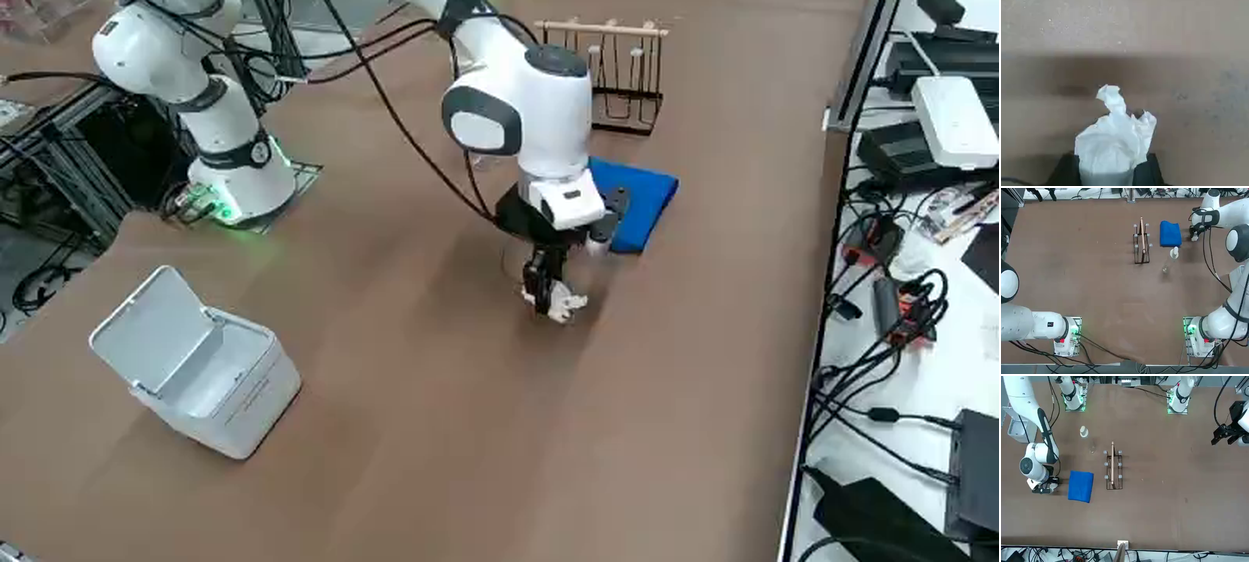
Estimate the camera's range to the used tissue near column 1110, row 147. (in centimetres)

14.4

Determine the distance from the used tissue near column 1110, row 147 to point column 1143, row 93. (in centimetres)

4.9

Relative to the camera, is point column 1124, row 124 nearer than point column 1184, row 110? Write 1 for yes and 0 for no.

1

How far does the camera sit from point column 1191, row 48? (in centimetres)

17.2

